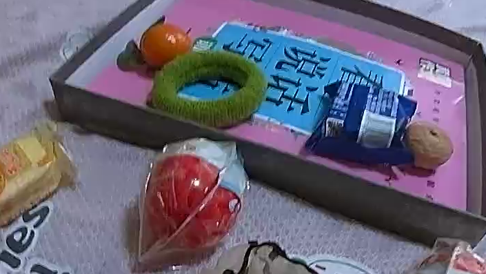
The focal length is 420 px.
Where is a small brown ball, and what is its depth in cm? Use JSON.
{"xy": [429, 145], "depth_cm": 25.5}
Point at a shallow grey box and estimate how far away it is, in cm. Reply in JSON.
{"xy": [262, 168], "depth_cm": 24.6}
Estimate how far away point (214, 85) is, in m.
0.309
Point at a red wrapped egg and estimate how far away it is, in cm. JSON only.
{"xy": [190, 202], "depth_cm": 18.5}
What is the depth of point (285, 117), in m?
0.292
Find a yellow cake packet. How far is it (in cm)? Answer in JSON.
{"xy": [11, 178], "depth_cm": 21.1}
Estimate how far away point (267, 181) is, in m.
0.252
